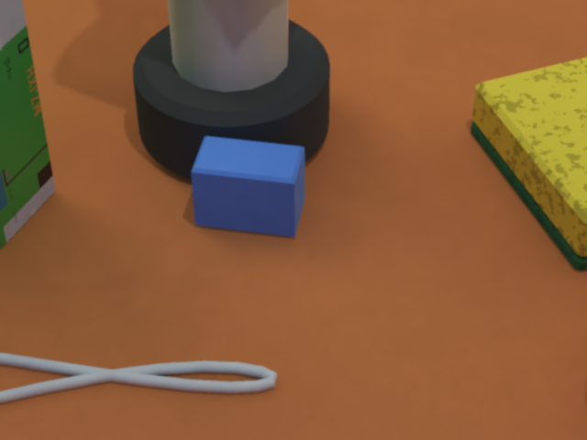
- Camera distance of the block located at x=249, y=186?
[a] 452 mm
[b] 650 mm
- a
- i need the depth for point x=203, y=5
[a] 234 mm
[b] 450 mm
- b
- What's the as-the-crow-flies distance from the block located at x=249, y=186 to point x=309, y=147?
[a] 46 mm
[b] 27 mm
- a
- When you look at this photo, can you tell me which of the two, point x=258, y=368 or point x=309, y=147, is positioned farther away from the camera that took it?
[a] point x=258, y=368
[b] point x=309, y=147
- b
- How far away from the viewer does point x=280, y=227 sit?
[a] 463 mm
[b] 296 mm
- a
